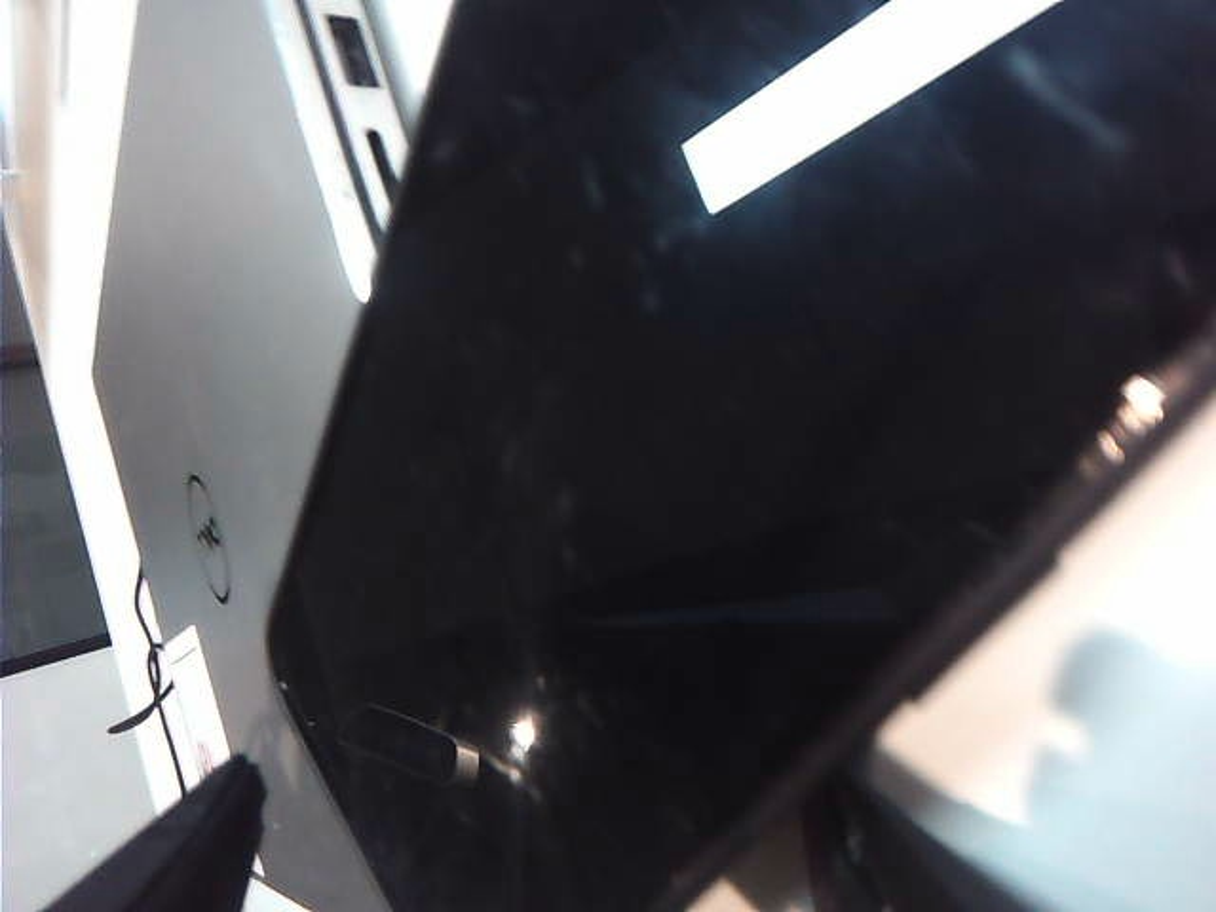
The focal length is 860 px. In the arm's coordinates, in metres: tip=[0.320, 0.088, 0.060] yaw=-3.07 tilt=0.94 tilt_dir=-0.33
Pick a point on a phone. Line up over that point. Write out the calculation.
Phone: pixel (760, 437)
Where the gripper would land: (581, 770)
Gap right in the picture ≈ 0.016 m
Gap up in the picture ≈ 0.041 m
Picture right, in the arm's axes = (cos(yaw), sin(yaw)) = (cos(-3.07), sin(-3.07)) = (-0.997, -0.072)
Picture up, in the arm's axes = (-sin(yaw), cos(yaw)) = (0.072, -0.997)
Move = gap right · picture right + gap up · picture up = 0.016 · (-0.997, -0.072) + 0.041 · (0.072, -0.997) = (-0.013, -0.042) m
New position = tip + move = (0.320, 0.088) + (-0.013, -0.042) = (0.307, 0.046) m
Distance to move = √((-0.013)² + (-0.042)²) = 0.044 m
Lined up before moving (within 0.02 m)? 0.044 ≥ 0.02, so no
